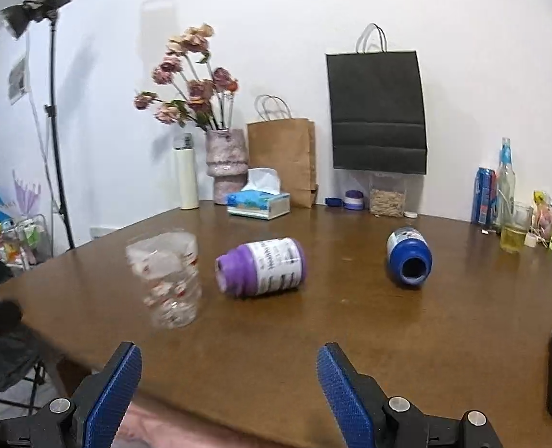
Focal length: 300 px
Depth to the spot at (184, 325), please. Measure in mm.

287 mm.

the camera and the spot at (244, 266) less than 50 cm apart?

Yes.

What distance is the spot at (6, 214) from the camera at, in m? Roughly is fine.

1.53 m.

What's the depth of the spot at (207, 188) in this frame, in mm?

1045 mm.

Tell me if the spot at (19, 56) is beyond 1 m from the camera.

Yes.

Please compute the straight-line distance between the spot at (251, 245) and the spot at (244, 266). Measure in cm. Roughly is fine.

3 cm.

